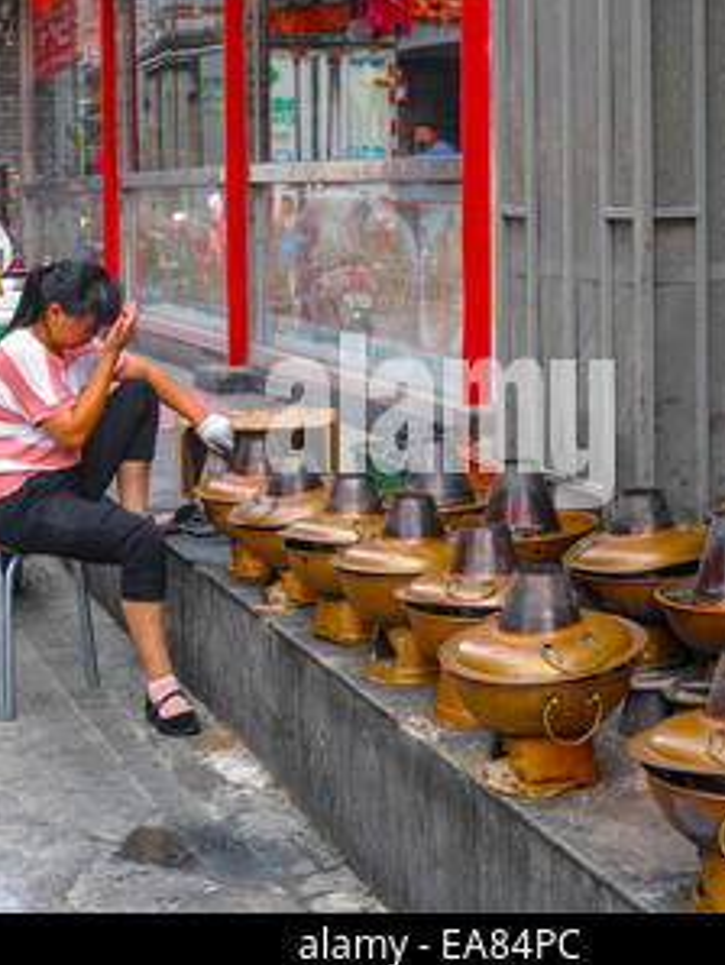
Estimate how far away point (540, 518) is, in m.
5.000
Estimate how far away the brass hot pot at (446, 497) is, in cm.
534.8
